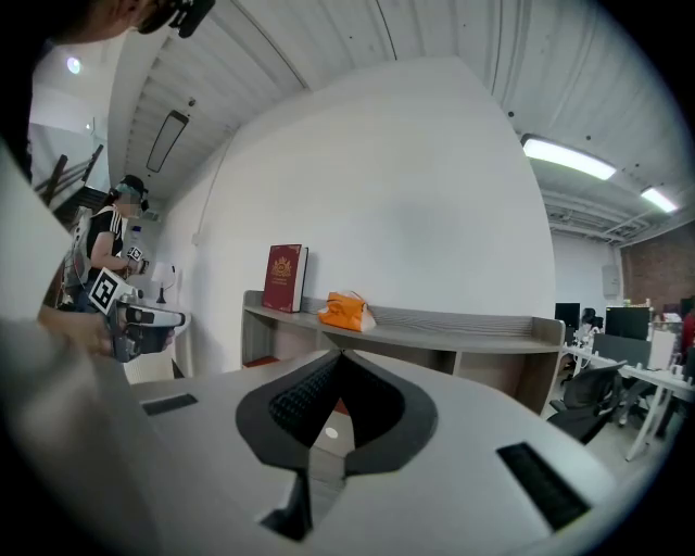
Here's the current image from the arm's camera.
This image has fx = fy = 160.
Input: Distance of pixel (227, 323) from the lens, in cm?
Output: 73.6 centimeters.
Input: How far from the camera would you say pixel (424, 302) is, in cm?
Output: Maybe 41.8 centimeters.
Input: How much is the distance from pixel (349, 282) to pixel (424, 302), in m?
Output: I get 0.228 meters.
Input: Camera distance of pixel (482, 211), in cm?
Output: 38.0 centimeters.
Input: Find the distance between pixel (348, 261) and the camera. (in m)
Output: 0.522 meters.
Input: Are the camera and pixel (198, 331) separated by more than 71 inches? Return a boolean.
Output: False
